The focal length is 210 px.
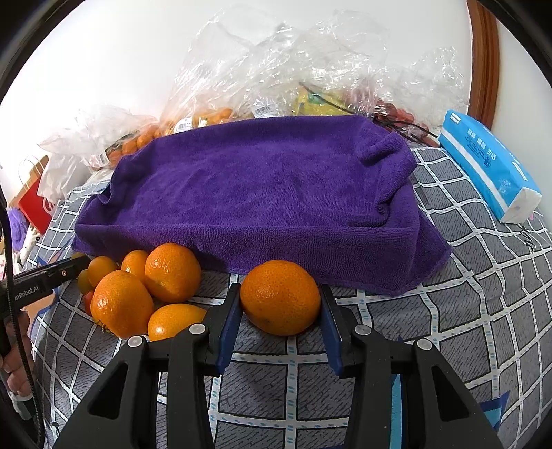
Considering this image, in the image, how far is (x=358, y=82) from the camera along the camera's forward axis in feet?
0.756

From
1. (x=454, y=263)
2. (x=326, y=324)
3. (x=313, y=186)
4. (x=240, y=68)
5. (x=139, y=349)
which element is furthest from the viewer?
(x=240, y=68)

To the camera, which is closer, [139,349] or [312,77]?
[139,349]

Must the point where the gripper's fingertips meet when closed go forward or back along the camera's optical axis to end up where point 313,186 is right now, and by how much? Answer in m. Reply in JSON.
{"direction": "forward", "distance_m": 0.065}

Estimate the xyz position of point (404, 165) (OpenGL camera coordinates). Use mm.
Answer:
(87, 49, -124)

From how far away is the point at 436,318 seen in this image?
9.3cm

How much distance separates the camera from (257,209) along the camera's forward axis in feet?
0.594

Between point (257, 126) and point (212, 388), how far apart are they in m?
0.287

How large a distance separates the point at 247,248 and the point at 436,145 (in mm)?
316

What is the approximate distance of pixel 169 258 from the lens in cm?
11.8

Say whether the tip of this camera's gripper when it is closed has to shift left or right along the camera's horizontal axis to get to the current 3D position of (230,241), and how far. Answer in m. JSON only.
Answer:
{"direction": "left", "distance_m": 0.031}

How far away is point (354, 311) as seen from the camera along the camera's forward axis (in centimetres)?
11.5

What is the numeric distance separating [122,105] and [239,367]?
627 mm

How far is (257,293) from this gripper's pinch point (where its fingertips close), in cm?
3.5

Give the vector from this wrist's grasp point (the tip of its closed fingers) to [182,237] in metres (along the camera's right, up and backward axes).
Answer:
(-0.065, 0.035, -0.002)

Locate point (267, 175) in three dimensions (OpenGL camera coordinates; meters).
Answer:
(-0.013, 0.061, -0.213)

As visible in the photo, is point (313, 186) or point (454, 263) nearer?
point (454, 263)

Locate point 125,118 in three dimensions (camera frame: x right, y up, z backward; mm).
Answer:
(-302, 227, -287)

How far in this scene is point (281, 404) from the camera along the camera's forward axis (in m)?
0.085

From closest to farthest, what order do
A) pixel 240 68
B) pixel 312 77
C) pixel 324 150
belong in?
1. pixel 324 150
2. pixel 312 77
3. pixel 240 68

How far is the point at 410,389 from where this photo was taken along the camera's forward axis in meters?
0.049

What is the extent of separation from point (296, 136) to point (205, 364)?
266 mm

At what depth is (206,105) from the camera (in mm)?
322

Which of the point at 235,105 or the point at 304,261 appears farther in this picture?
the point at 235,105

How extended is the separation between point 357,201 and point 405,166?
5.7 cm

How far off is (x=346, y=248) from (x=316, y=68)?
0.291m

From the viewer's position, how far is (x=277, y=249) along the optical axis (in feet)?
0.404
